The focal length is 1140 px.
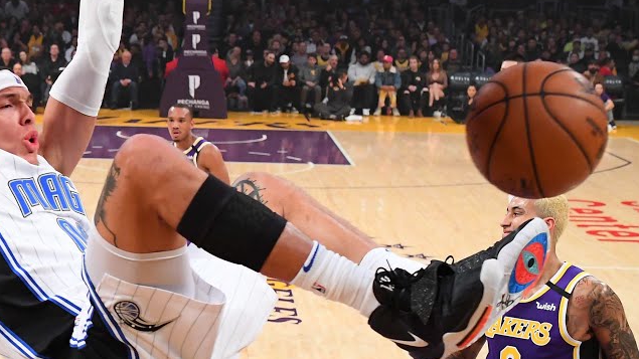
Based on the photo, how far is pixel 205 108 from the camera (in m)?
19.8

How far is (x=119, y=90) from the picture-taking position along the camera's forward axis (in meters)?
20.9

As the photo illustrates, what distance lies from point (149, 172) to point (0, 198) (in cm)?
85

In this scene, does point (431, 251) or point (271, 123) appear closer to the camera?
point (431, 251)

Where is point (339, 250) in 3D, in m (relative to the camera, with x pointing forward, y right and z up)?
(3.26, 0.06, -0.20)

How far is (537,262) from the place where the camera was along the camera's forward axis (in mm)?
3101

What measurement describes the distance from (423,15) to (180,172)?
21755 millimetres

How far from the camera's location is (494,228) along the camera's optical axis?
11.7m

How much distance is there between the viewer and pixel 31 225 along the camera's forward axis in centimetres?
366

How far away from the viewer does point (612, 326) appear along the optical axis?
14.1ft

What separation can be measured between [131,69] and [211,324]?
18.1 m

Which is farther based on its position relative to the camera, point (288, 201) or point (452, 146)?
point (452, 146)

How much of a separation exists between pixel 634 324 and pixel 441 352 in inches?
228

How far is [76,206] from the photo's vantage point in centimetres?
395

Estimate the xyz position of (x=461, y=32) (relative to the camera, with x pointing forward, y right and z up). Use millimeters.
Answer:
(24182, 2926, 3044)

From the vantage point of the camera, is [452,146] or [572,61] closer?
[452,146]

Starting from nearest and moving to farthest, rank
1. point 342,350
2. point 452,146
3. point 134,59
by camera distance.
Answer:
1. point 342,350
2. point 452,146
3. point 134,59

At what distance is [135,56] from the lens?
2132 centimetres

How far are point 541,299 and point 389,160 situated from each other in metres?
11.6

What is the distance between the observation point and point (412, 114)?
855 inches

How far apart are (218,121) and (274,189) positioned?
642 inches

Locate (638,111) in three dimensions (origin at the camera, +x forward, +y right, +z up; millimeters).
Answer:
(22171, 5974, 1277)

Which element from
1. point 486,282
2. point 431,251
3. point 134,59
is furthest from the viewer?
point 134,59
